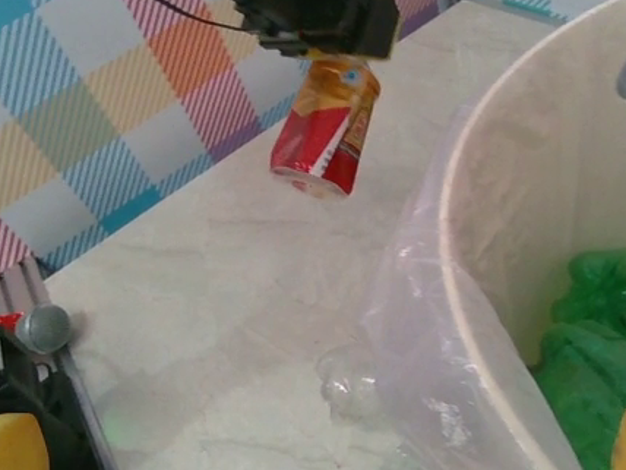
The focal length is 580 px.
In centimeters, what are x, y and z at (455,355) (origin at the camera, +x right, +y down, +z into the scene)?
(3.6, 3.0, 14.4)

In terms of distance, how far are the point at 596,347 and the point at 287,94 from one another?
2.213ft

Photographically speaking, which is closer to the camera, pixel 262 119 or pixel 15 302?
pixel 15 302

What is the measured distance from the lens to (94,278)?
67.4 cm

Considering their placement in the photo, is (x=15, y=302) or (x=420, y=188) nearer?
(x=420, y=188)

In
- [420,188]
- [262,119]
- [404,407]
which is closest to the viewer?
[404,407]

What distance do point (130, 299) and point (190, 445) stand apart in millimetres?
203

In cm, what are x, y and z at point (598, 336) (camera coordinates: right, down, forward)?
(11.4, 4.0, 22.7)

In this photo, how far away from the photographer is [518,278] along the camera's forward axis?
0.876 ft

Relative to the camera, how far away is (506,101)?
0.211 meters

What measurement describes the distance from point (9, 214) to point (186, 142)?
236 mm

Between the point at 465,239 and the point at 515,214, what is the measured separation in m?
0.067

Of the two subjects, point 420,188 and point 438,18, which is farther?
point 438,18

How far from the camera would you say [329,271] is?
1.876 feet

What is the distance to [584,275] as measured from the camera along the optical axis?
29.0cm

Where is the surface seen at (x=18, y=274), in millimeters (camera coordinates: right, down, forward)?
(-368, 49, 719)

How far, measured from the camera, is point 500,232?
240mm

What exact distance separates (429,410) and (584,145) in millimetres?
169

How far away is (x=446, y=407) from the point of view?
143 mm

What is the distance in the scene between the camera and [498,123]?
0.211m

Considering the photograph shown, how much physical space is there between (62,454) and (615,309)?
1.412ft

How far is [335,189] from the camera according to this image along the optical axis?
1.386 ft

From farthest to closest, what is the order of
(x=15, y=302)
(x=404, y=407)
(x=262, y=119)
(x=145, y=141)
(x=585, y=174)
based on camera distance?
(x=262, y=119), (x=145, y=141), (x=15, y=302), (x=585, y=174), (x=404, y=407)
